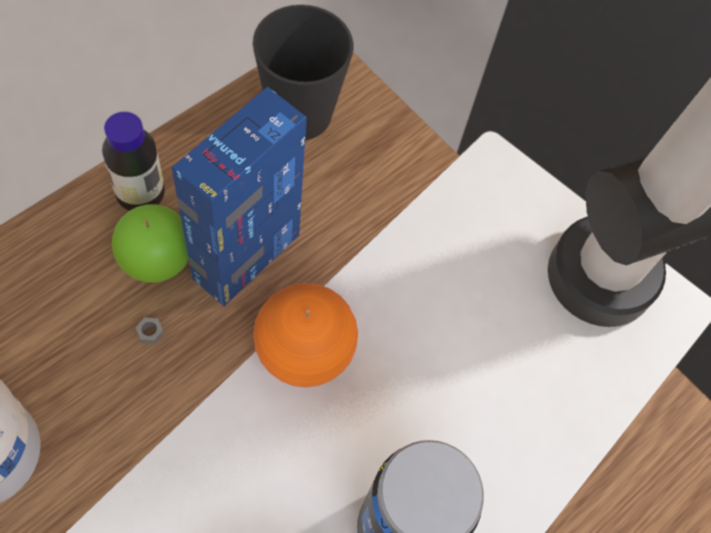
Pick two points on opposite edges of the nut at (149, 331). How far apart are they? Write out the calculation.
Physical size: about 2.4 cm
Opposite edges: (144, 317), (155, 343)
Size in pixels = sqrt((155 - 144)^2 + (343 - 317)^2) = 28 px
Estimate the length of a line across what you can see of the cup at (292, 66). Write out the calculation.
Physical size: about 8.1 cm
Opposite edges: (254, 54), (342, 83)
Size in pixels = sqrt((342 - 254)^2 + (83 - 54)^2) = 93 px
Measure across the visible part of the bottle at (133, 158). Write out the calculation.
Physical size: about 4.3 cm
Opposite edges: (106, 165), (158, 153)
Size in pixels = sqrt((158 - 106)^2 + (165 - 153)^2) = 53 px
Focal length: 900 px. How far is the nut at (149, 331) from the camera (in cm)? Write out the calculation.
Depth = focal length * physical size / size in pixels = 900 * 2.4 / 28 = 77.1 cm
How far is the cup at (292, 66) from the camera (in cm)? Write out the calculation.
Depth = focal length * physical size / size in pixels = 900 * 8.1 / 93 = 78.4 cm
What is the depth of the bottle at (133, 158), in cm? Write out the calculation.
Depth = focal length * physical size / size in pixels = 900 * 4.3 / 53 = 73.0 cm
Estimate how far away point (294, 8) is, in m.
0.78
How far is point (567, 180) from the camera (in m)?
1.34
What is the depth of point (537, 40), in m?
1.21
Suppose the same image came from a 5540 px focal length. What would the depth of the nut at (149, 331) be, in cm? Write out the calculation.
Depth = focal length * physical size / size in pixels = 5540 * 2.4 / 28 = 474.9 cm
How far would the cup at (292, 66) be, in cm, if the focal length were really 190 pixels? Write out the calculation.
Depth = focal length * physical size / size in pixels = 190 * 8.1 / 93 = 16.5 cm
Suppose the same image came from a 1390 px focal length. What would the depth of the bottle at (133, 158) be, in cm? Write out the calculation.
Depth = focal length * physical size / size in pixels = 1390 * 4.3 / 53 = 112.8 cm
